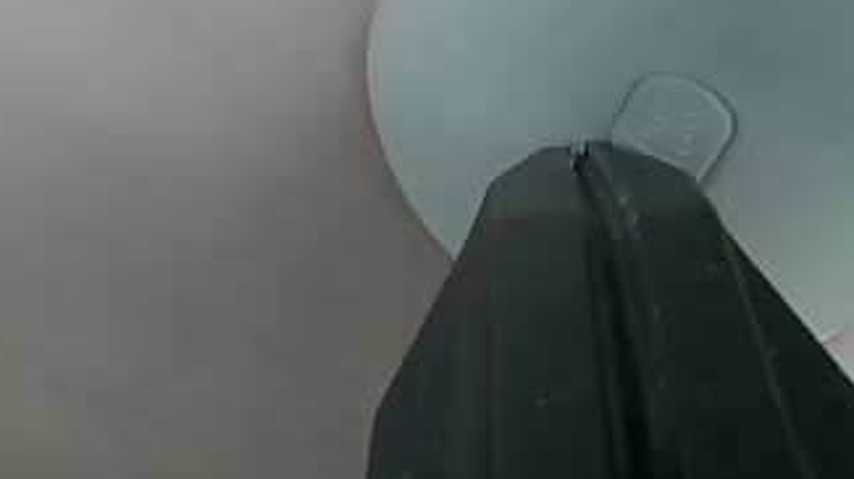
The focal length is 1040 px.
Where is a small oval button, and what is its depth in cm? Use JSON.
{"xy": [679, 117], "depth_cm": 10.3}
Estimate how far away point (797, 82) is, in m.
0.099
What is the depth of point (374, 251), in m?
0.128
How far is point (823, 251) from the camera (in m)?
0.116
